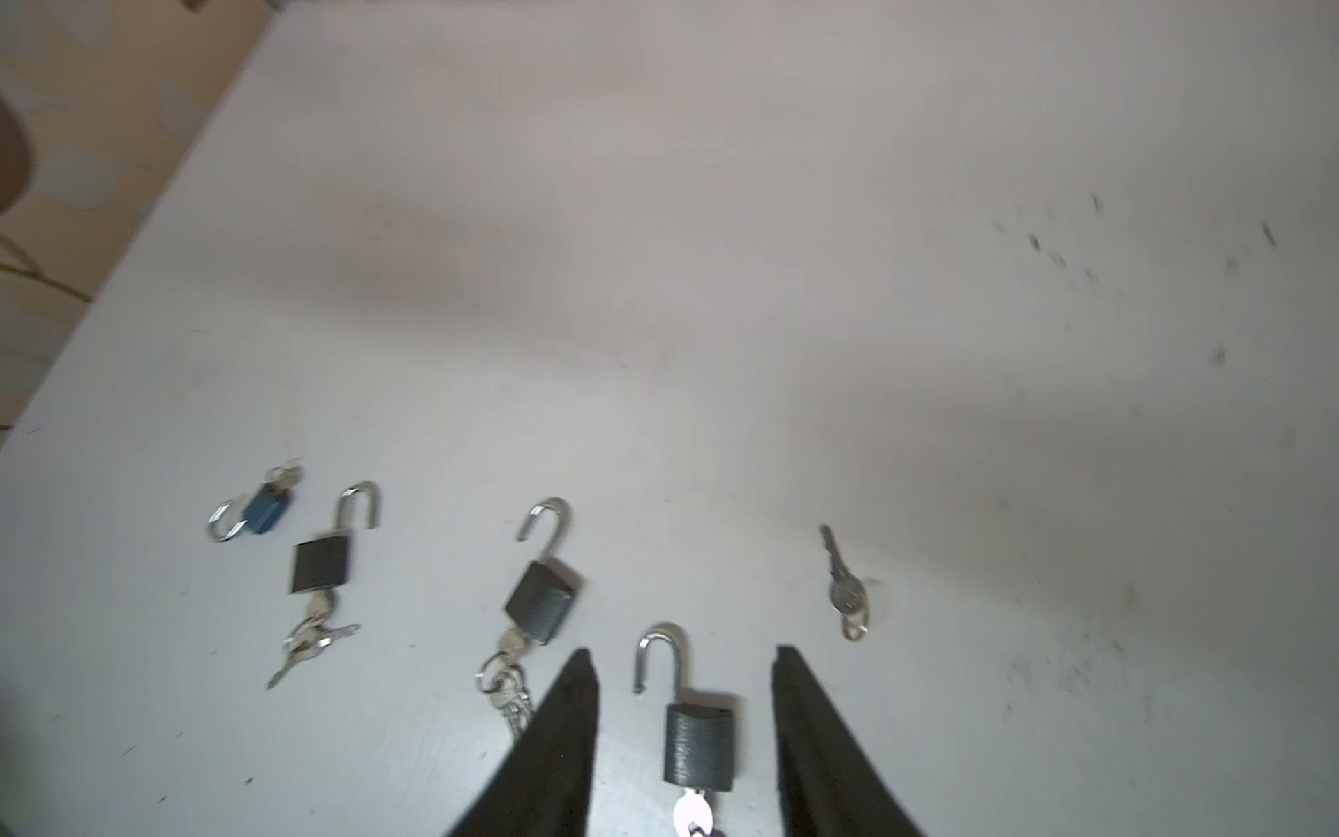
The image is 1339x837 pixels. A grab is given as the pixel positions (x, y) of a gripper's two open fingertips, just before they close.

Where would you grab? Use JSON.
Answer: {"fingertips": [[510, 571], [582, 632]]}

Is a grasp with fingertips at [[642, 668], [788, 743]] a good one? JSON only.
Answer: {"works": false, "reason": "slips"}

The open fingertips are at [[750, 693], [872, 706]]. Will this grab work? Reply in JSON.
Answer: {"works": false, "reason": "misses"}

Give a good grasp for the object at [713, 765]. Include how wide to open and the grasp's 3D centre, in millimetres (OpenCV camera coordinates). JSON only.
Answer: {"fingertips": [[646, 736], [759, 748]], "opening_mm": 54, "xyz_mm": [7, 148, 221]}

